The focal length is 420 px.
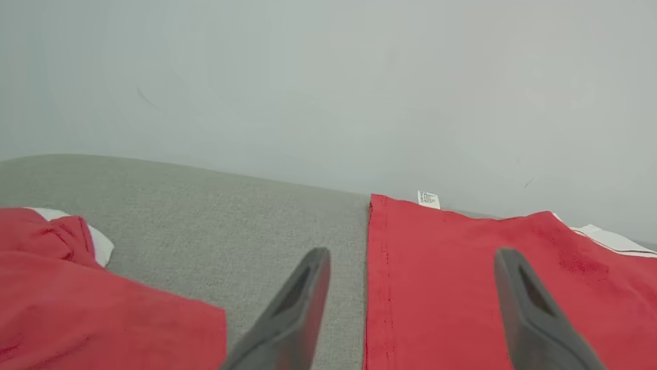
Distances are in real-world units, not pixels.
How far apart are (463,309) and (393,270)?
0.063 metres

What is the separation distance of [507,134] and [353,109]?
23.9 cm

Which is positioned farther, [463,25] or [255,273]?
[463,25]

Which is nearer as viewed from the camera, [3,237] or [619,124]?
[3,237]

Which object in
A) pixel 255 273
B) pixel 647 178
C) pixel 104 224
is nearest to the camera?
pixel 255 273

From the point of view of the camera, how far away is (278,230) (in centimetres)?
36.7

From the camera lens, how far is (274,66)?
589mm

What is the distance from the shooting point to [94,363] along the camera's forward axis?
0.193 meters

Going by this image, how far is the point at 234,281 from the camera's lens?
0.301 metres

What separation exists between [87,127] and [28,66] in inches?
3.85

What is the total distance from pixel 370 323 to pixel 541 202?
1.674ft

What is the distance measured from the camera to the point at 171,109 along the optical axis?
62.4 centimetres

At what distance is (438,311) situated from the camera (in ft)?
0.933

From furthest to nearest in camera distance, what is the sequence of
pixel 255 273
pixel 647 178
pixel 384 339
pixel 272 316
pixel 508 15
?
pixel 647 178 > pixel 508 15 > pixel 255 273 > pixel 384 339 > pixel 272 316

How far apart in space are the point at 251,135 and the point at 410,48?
257 millimetres

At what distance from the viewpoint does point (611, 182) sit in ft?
2.064

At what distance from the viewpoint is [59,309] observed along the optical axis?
0.204 meters

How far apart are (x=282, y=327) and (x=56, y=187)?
15.93 inches

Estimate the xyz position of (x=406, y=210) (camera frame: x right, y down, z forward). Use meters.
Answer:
(0.081, 0.027, 0.427)

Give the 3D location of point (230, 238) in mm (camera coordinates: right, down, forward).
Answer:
(-77, 44, 350)

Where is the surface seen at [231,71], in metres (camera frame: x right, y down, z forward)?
(-0.126, -0.151, 0.596)

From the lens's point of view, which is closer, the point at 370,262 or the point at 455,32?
the point at 370,262

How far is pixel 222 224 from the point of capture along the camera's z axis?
36.9 cm
